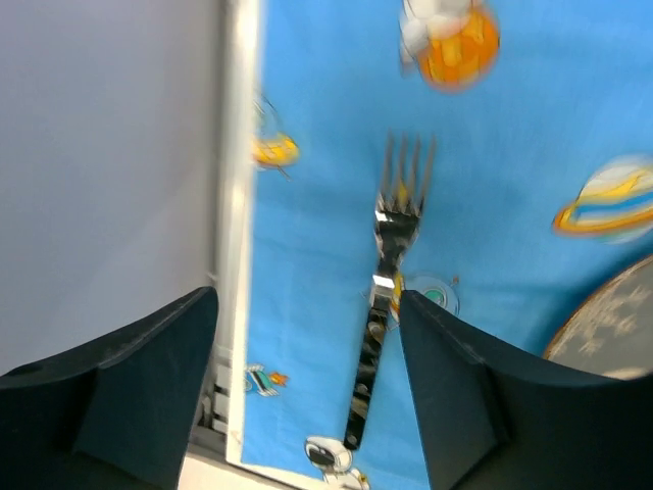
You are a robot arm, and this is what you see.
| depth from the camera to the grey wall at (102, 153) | 18cm. |
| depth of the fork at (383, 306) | 23cm. |
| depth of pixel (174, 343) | 11cm. |
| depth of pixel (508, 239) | 20cm. |
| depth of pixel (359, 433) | 27cm. |
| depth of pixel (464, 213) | 20cm. |
